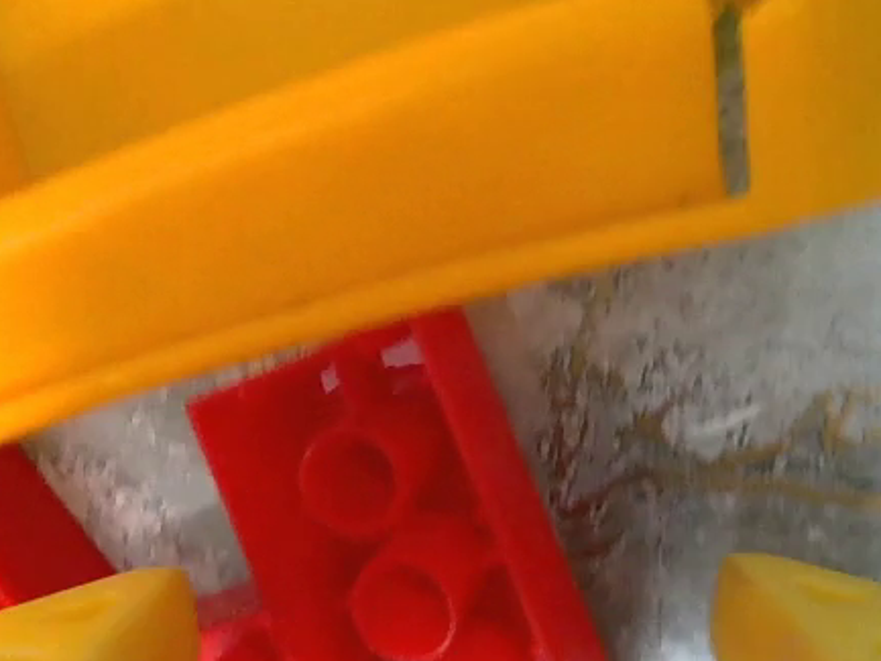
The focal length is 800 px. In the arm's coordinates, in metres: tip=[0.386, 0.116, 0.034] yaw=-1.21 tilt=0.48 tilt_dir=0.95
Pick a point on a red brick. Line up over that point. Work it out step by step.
Red brick: pixel (401, 562)
Spot straight below the gripper: (453, 598)
Offset right in the picture ~ -0.006 m
Offset up in the picture ~ 0.004 m
Picture right, in the arm's axes = (cos(yaw), sin(yaw)) = (cos(-1.21), sin(-1.21)) = (0.353, -0.936)
Picture up, in the arm's axes = (-sin(yaw), cos(yaw)) = (0.936, 0.353)
Move = offset right * picture right + offset up * picture up = -0.006 * (0.353, -0.936) + 0.004 * (0.936, 0.353) = (0.002, 0.007) m
New position = tip + move = (0.386, 0.116) + (0.002, 0.007) = (0.388, 0.123) m
Distance to move = sqrt(0.002**2 + 0.007**2) = 0.007 m
Lined up before the move (within 0.02 m)? 0.007 < 0.02, so yes
